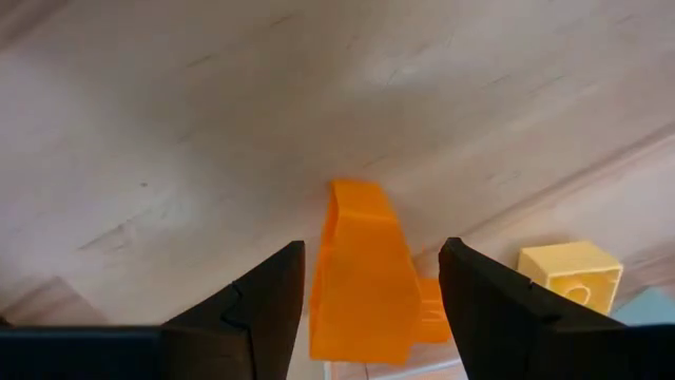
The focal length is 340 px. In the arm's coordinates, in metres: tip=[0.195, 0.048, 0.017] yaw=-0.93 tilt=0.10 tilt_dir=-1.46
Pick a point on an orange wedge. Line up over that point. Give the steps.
Orange wedge: at (363, 268)
Spot straight below the gripper: (371, 252)
Error right in the image ≈ -0.003 m
Error up in the image ≈ -0.001 m
Image right, in the arm's axes = (cos(yaw), sin(yaw)) = (cos(-0.93), sin(-0.93)) = (0.598, -0.802)
Image up, in the arm's axes = (-sin(yaw), cos(yaw)) = (0.802, 0.598)
Move = error right × image right + error up × image up = -0.003 × (0.598, -0.802) + (-0.001) × (0.802, 0.598) = (-0.003, 0.002) m
New position = tip + move = (0.195, 0.048) + (-0.003, 0.002) = (0.192, 0.050) m
Distance to move = √((-0.003)² + 0.002²) = 0.004 m
Lined up already (within 0.02 m)? 0.004 < 0.02, so yes
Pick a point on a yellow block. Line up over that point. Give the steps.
Yellow block: at (571, 271)
Spot straight below the gripper: (371, 252)
Error right in the image ≈ 0.083 m
Error up in the image ≈ -0.021 m
Image right, in the arm's axes = (cos(yaw), sin(yaw)) = (cos(-0.93), sin(-0.93)) = (0.598, -0.802)
Image up, in the arm's axes = (-sin(yaw), cos(yaw)) = (0.802, 0.598)
Move = error right × image right + error up × image up = 0.083 × (0.598, -0.802) + (-0.021) × (0.802, 0.598) = (0.033, -0.079) m
New position = tip + move = (0.195, 0.048) + (0.033, -0.079) = (0.228, -0.031) m
Distance to move = √(0.033² + (-0.079)²) = 0.086 m
Lined up already (within 0.02 m)? 0.086 ≥ 0.02, so no
